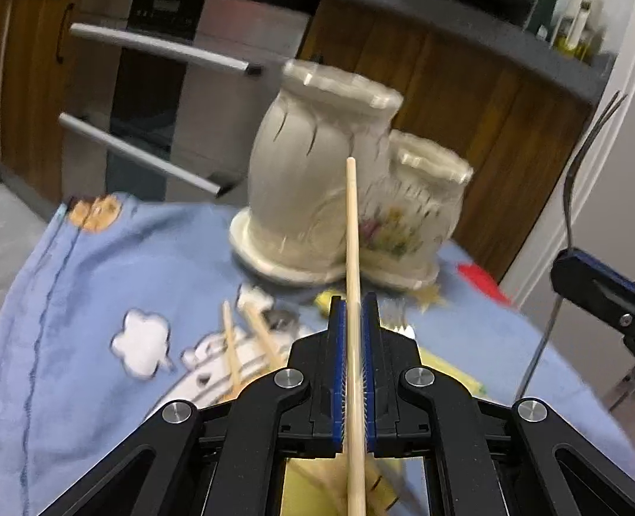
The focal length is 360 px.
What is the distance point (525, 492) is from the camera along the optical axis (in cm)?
5.1

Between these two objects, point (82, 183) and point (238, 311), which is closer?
point (238, 311)

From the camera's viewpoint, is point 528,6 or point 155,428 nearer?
point 155,428

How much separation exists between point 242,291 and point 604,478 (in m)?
0.240

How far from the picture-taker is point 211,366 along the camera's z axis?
0.197 m

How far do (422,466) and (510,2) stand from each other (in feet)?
1.749

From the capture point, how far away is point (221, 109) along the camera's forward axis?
56.4 centimetres

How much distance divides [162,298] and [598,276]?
238 millimetres

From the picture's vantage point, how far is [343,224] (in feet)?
0.790

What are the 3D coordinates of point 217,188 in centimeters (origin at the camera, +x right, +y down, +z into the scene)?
(-17.1, -11.3, 58.9)

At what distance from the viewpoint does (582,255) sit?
0.402 feet

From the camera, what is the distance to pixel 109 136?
2.035 feet

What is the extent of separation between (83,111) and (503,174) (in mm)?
874

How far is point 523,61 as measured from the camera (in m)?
0.370

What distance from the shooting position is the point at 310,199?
0.223 meters

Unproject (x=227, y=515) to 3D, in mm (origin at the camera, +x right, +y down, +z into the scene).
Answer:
(-16, 42, 47)

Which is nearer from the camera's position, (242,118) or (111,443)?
(111,443)
